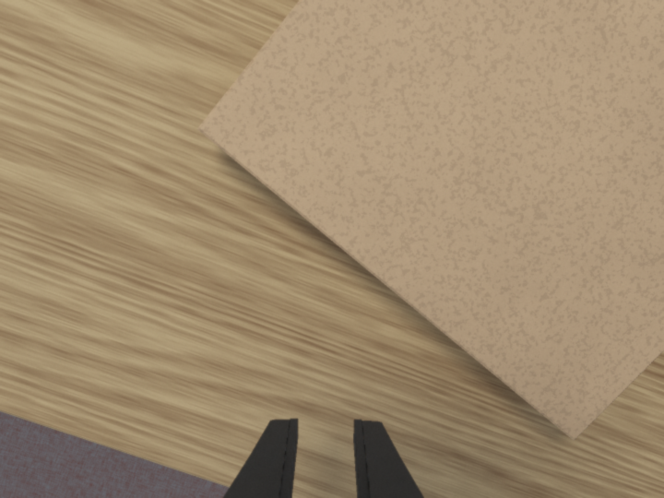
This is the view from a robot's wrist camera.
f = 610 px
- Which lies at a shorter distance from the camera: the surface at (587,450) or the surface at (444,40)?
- the surface at (444,40)
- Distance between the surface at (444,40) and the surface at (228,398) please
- 14.7 centimeters
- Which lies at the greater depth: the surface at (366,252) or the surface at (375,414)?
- the surface at (375,414)
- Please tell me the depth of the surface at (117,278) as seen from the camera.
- 21.9 centimeters
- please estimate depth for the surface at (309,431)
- 23.5 centimeters
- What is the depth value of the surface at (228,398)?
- 23.1 centimeters
